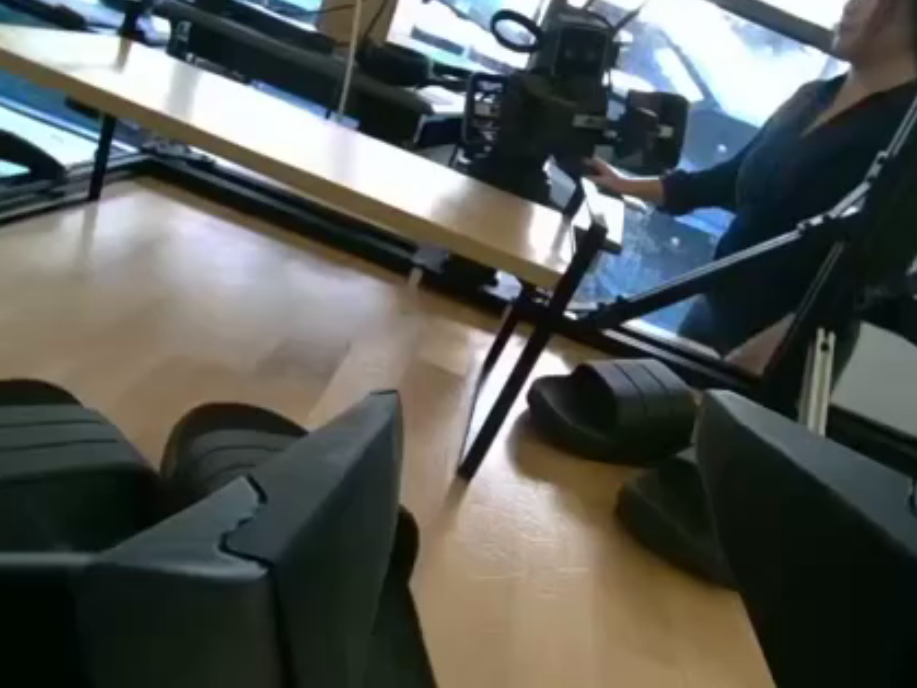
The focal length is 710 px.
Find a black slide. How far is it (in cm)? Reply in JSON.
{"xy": [613, 410], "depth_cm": 56.1}
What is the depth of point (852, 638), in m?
0.065
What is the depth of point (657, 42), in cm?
345.8
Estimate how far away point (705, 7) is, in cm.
338.8
